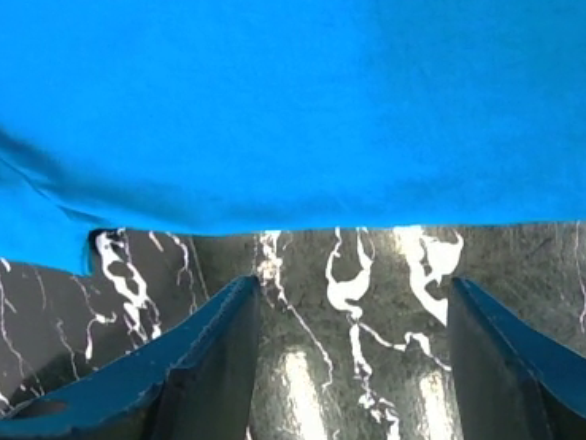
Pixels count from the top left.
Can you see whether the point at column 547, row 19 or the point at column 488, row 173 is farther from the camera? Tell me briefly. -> The point at column 488, row 173.
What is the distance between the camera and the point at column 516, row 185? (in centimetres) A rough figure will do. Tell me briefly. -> About 21 cm.
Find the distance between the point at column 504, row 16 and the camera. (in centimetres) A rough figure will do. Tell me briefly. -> Approximately 19 cm.
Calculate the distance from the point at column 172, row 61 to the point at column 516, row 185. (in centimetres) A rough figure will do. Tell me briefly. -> Around 14 cm, point to point.
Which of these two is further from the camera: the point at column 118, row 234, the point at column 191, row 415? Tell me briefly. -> The point at column 118, row 234, I'd say.
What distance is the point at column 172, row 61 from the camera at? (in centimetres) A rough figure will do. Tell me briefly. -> That's 25 cm.
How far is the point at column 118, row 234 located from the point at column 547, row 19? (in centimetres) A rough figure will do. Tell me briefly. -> Somewhere around 22 cm.
